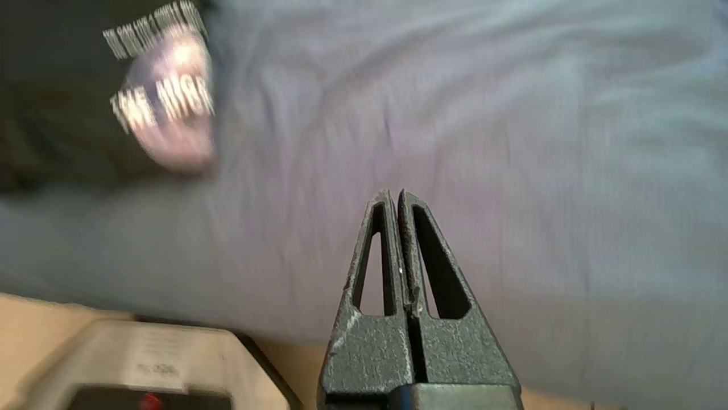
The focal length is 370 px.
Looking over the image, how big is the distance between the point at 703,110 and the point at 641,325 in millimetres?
211

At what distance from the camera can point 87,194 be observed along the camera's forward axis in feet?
1.174

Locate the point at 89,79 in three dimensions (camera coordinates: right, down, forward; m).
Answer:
(-0.283, -0.129, 0.370)

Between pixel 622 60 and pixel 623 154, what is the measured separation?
4.16 inches

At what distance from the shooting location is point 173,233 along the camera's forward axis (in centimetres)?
35.4

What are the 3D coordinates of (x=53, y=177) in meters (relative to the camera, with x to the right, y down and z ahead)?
(-0.302, -0.027, 0.350)

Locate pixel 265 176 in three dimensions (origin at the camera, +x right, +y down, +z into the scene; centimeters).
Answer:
(-9.9, -2.9, 36.2)

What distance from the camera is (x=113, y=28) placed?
38.4 cm

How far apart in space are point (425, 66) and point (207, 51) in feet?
0.758

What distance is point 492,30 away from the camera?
1.289ft

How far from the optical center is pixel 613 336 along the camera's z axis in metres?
0.307

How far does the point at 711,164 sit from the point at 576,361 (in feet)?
0.703

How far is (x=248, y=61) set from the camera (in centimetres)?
39.9

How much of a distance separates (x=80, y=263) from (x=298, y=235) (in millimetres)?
220

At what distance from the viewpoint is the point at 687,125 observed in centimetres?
33.9

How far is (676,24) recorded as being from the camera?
1.223ft

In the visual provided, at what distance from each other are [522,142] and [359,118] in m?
0.161

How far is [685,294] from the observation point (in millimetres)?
302
